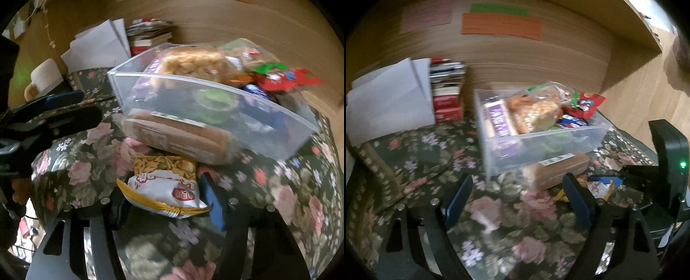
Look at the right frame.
I'd like to know which is nearer the camera: the floral cloth seen at (507, 226) or the spot at pixel (411, 107).
floral cloth seen at (507, 226)
camera to the spot at pixel (511, 169) longer than camera to the spot at pixel (509, 241)? Yes or no?
Yes
I want to know how far the spot at pixel (534, 135) is from the camera. Report lengths in centimetres. Digits only.
15.7
Let me know the depth of the spot at pixel (533, 81). Report lengths in centimetres. Digits only.
36.6
Straight-line distance, the spot at pixel (406, 121) to the floral cloth seen at (507, 226)? Report lengths in centimetres. Digits only.
25.0
Let me know the depth of the spot at pixel (406, 121). Report lengths in centimetres. Digits only.
18.6
